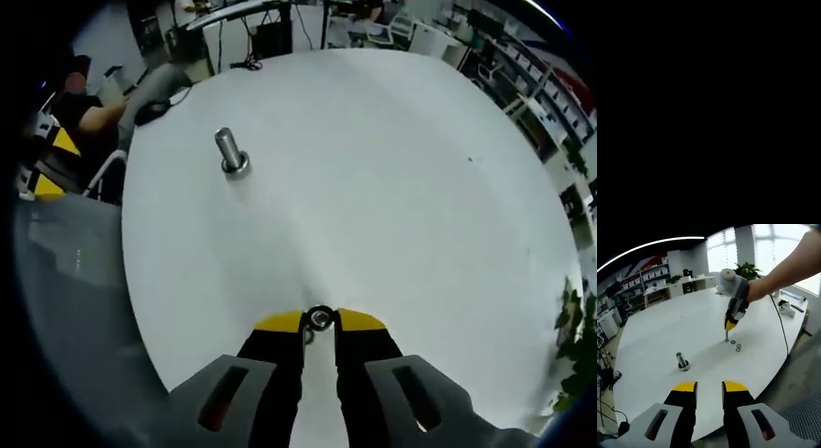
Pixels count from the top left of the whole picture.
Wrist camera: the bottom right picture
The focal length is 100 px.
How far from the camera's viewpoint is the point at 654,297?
3.812m

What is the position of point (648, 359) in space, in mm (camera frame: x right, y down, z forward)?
(-255, 95, 350)

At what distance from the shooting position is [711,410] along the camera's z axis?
197mm

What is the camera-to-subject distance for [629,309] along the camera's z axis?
3.083 metres

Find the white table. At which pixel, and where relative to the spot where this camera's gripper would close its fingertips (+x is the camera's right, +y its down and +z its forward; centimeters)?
(669,326), offset (-22.0, -10.6, 40.8)

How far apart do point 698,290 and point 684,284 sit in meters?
0.572

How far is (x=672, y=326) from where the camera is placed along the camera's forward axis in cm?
53.1

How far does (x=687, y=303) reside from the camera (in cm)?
82.9

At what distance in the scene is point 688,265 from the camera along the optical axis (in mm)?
4070

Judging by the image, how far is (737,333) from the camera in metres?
0.428

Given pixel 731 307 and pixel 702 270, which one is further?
pixel 702 270

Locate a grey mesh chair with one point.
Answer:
[818,396]

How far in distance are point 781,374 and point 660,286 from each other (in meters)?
3.380

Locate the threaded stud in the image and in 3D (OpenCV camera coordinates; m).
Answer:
[682, 361], at (-0.080, 0.075, 0.282)

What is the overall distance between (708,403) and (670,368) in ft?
0.582

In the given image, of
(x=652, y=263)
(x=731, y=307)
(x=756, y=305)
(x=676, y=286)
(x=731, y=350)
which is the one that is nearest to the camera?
(x=731, y=307)

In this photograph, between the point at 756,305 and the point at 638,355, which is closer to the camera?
the point at 638,355

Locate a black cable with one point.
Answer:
[782, 324]

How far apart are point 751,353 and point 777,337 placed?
182 mm

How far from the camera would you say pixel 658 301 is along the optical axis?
3.636m

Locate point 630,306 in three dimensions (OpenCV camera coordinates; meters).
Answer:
(-3.316, -1.286, 3.095)
